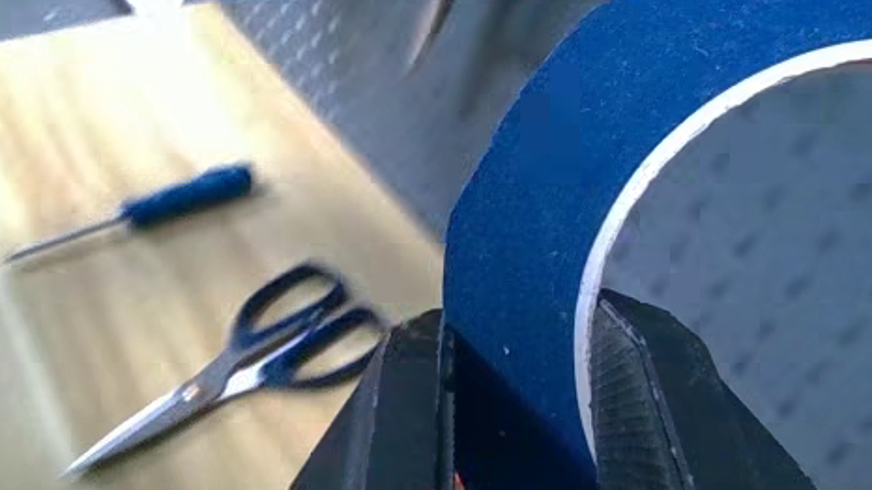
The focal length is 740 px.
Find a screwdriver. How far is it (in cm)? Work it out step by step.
Location: (225, 184)
Opposite edges: (10, 255), (252, 174)
Size in the image = sqrt((252 - 10)^2 + (255 - 174)^2) = 255 px
Real size: about 15.3 cm
Depth = focal length * real size / size in the image = 740 * 15.3 / 255 = 44.4 cm
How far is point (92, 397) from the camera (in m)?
0.384
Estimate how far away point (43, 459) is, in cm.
35.9
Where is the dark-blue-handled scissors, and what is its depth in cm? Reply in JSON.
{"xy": [262, 356], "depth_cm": 41.0}
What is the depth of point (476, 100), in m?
0.388
